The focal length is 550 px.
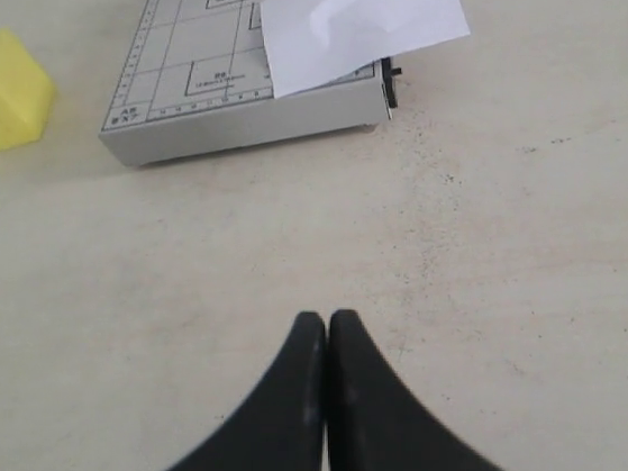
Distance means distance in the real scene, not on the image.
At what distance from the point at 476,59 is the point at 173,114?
19.1cm

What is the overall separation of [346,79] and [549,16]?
0.484 ft

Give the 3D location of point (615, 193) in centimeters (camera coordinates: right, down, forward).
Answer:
(14.6, -2.0, 26.5)

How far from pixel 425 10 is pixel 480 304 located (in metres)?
0.170

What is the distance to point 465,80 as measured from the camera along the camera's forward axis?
0.335m

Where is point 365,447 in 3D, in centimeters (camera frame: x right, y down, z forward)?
(0.7, 2.6, 7.1)

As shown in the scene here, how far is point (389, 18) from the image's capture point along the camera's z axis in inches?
12.52

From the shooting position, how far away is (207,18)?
38.4 centimetres

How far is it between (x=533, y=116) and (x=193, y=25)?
0.235 meters

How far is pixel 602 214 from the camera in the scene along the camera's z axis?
261 millimetres

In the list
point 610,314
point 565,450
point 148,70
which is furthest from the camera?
point 148,70

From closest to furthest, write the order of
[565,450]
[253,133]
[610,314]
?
[565,450] < [610,314] < [253,133]

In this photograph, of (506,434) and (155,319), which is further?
(155,319)

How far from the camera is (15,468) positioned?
277mm

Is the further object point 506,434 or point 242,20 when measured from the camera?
point 242,20

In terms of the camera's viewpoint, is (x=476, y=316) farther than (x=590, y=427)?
Yes

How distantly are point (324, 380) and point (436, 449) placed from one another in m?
0.030

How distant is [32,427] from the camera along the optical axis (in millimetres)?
287

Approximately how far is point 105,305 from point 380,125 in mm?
190

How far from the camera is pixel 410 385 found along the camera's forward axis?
0.244 m

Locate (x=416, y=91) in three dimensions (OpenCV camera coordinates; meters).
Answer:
(0.064, -0.090, 0.342)

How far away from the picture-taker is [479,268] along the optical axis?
26.4 centimetres

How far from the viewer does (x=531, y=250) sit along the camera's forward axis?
0.858 feet
